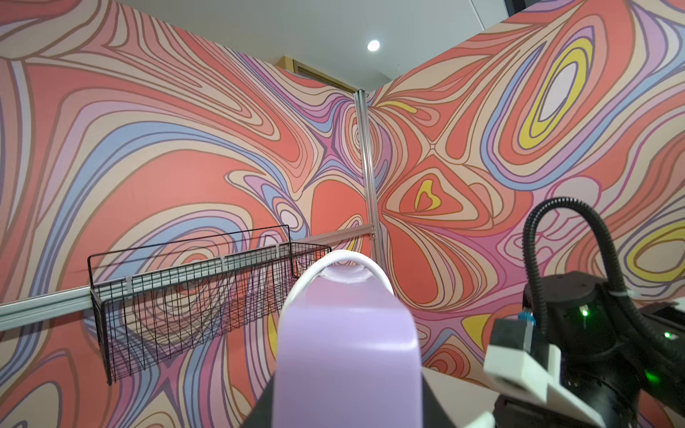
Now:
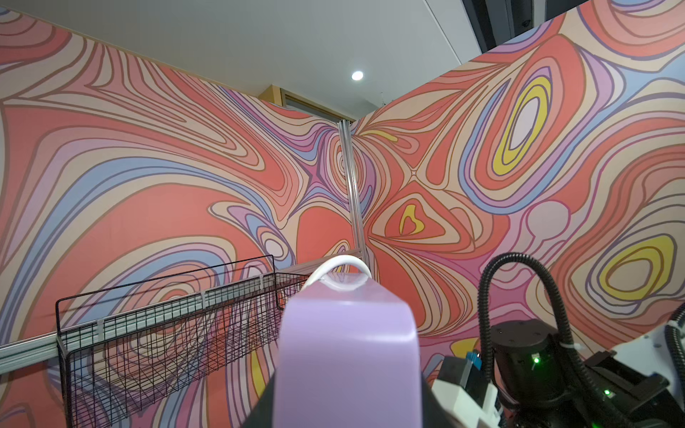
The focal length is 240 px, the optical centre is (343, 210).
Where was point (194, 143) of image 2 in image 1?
[210, 110]
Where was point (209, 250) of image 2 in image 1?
[227, 217]
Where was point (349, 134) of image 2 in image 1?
[366, 106]
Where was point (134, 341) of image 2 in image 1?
[160, 299]
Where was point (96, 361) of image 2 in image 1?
[127, 314]
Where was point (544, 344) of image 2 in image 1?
moved
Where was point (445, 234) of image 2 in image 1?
[463, 210]
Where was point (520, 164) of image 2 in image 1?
[550, 137]
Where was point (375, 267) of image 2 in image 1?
[388, 243]
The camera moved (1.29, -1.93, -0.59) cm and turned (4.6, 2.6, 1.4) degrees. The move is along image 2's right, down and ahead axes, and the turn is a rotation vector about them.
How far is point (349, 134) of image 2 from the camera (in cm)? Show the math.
Match in image 1: (366, 106)
Lens distortion: small
With the camera's turn undone = (366, 106) rotated by (-4.6, -2.6, -1.4) degrees = (352, 128)
Disparity in y = 128 - 134 = -6 px, too small to triangulate
Depth by eye ≈ 99.7 cm
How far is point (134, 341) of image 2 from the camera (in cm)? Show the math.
Match in image 1: (160, 299)
Lens distortion: small, but non-square pixels can throw off triangulation
Depth by eye ≈ 43.3 cm
